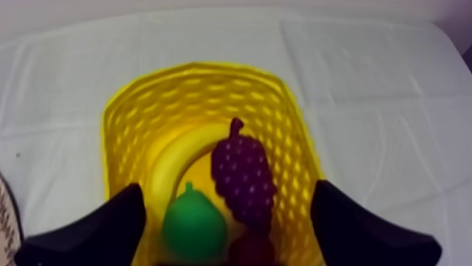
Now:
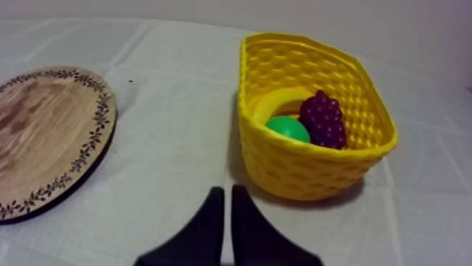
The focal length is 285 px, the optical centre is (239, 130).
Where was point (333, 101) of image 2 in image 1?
[254, 143]
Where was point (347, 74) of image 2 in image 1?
[270, 95]
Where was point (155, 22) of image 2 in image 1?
[32, 37]
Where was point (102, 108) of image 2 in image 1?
[3, 213]
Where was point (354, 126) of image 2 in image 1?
[285, 174]
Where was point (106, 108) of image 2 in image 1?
[6, 212]
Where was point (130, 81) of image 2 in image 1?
[17, 155]
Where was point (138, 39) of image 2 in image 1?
[16, 77]
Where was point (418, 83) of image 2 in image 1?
[374, 33]
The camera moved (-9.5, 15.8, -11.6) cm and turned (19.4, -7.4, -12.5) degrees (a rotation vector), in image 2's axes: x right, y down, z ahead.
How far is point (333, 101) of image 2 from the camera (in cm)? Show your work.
In image 1: (254, 143)
Lens distortion: too large to triangulate
Depth ≈ 38.6 cm
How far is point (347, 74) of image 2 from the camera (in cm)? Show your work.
In image 1: (270, 95)
Lens distortion: too large to triangulate
Depth ≈ 39.7 cm
